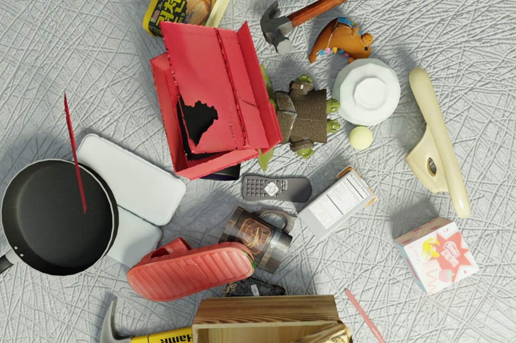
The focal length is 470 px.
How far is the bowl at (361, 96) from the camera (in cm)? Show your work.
Edge pixels: (331, 93), (400, 92)
Physical size ≈ 11.6 cm
Size in pixels = √((400 - 331)² + (93 - 92)²) = 69 px
Depth = focal length · physical size / size in pixels = 470 · 11.6 / 69 = 79.0 cm
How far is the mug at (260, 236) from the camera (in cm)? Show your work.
Edge pixels: (226, 224), (285, 254)
Physical size ≈ 11.5 cm
Size in pixels = √((285 - 226)² + (254 - 224)²) = 66 px
Depth = focal length · physical size / size in pixels = 470 · 11.5 / 66 = 81.9 cm
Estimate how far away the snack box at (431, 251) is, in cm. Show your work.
Edge pixels: (421, 225), (452, 284)
Physical size ≈ 11.3 cm
Size in pixels = √((452 - 421)² + (284 - 225)²) = 67 px
Depth = focal length · physical size / size in pixels = 470 · 11.3 / 67 = 79.3 cm
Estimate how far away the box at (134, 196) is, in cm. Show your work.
Edge pixels: (77, 151), (179, 205)
Physical size ≈ 20.5 cm
Size in pixels = √((179 - 77)² + (205 - 151)²) = 115 px
Depth = focal length · physical size / size in pixels = 470 · 20.5 / 115 = 83.8 cm
